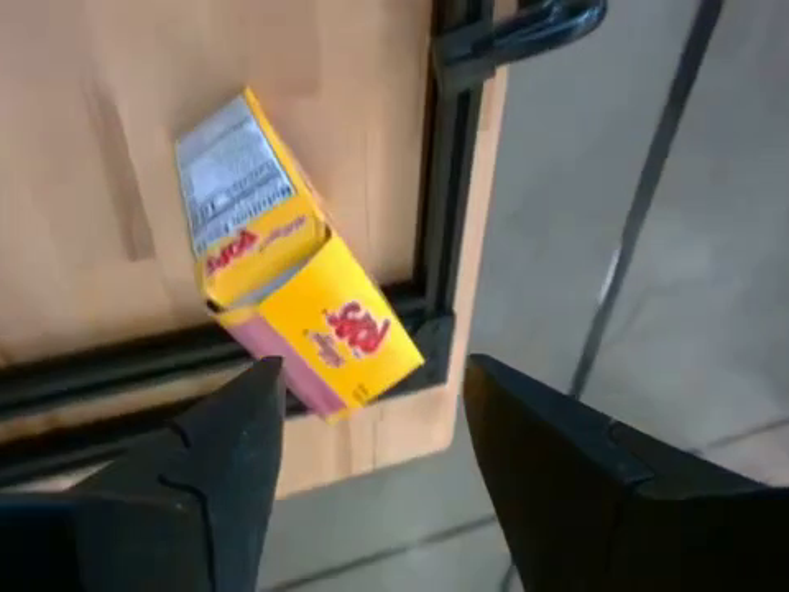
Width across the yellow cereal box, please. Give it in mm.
38 mm
